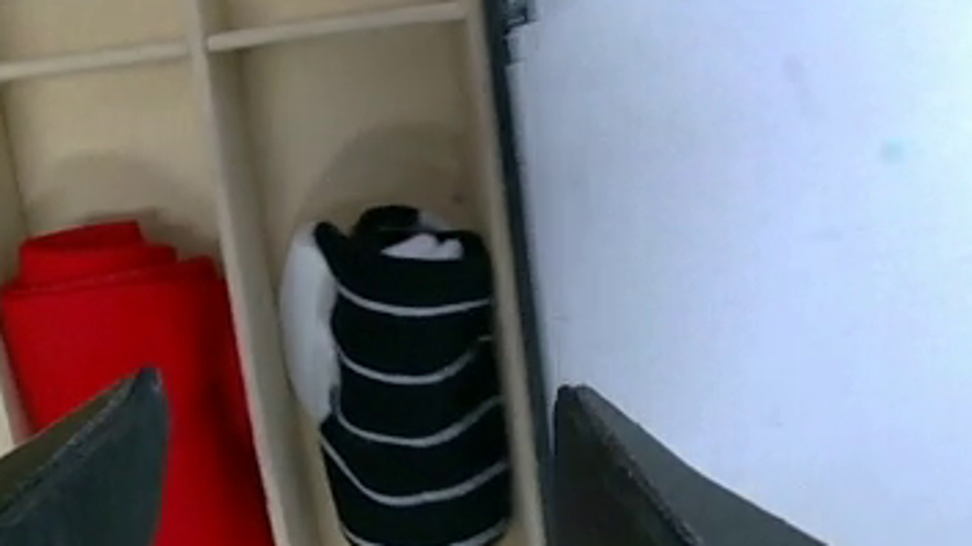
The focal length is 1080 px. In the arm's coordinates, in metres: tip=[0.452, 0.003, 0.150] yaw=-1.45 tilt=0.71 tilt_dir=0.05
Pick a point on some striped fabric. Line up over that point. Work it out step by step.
Striped fabric: at (413, 434)
Where the gripper would land: (352, 284)
Gap right in the picture ≈ 0.014 m
Gap up in the picture ≈ -0.036 m
Picture right, in the arm's axes = (cos(yaw), sin(yaw)) = (cos(-1.45), sin(-1.45)) = (0.121, -0.993)
Picture up, in the arm's axes = (-sin(yaw), cos(yaw)) = (0.993, 0.121)
Move = gap right * picture right + gap up * picture up = 0.014 * (0.121, -0.993) + (-0.036) * (0.993, 0.121) = (-0.034, -0.018) m
New position = tip + move = (0.452, 0.003) + (-0.034, -0.018) = (0.418, -0.015) m
Length of the move = sqrt((-0.034)^2 + (-0.018)^2) = 0.038 m
Lined up to begin with (within 0.02 m)? 0.038 >= 0.02, so no
